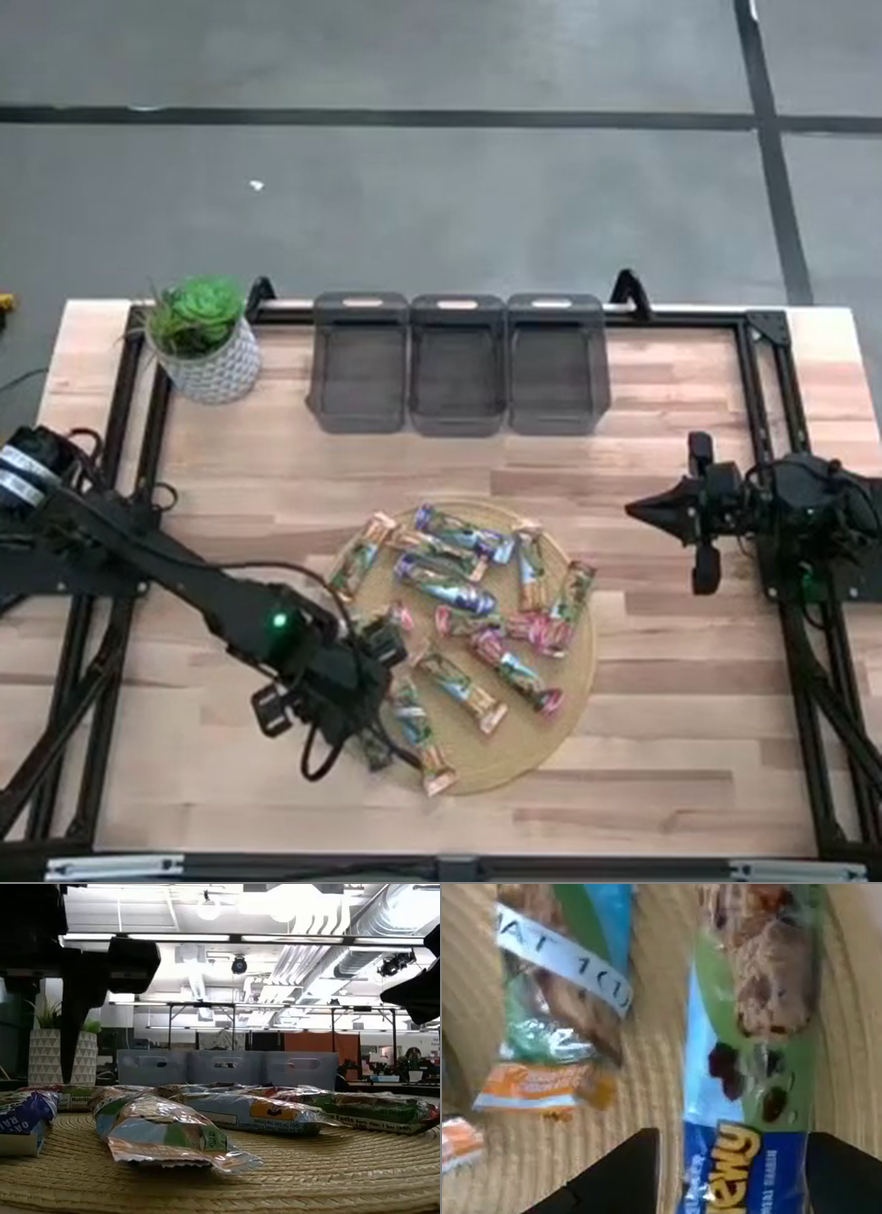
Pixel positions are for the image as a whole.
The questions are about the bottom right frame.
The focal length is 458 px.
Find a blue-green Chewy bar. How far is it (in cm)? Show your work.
Position in the image: (748, 1100)
Edges: (684, 1055), (813, 1064)
Size in the image = sqrt((813 - 684)^2 + (1064 - 1055)^2) = 129 px
Real size ≈ 3.4 cm
Depth = focal length * real size / size in the image = 458 * 3.4 / 129 = 12.1 cm
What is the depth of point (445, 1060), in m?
0.144
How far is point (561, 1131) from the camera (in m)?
0.145
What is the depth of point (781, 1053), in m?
0.118
